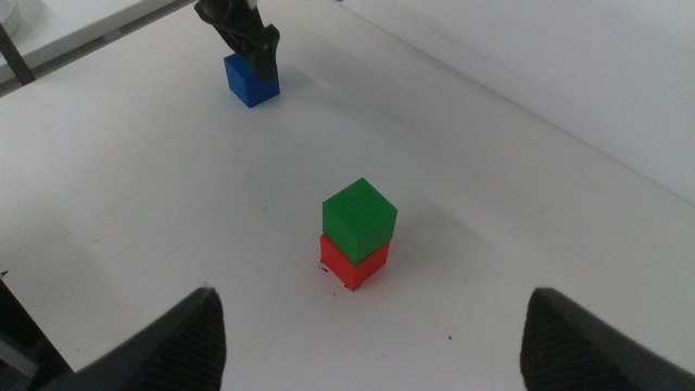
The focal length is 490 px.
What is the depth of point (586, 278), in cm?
53.4
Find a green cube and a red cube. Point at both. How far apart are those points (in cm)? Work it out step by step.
Green cube: at (361, 213), depth ≈ 43.7 cm
Red cube: at (356, 266), depth ≈ 47.4 cm
Difference in the image plane ≈ 5.3 cm
Depth difference = 47.4 - 43.7 = 3.7 cm
Distance = √(difference in the image plane² + depth difference²) = √(5.3² + 3.7²) = 6.5 cm
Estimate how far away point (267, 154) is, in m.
0.607
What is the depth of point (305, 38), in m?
0.738
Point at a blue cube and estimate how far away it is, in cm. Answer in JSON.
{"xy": [250, 80], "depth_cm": 62.0}
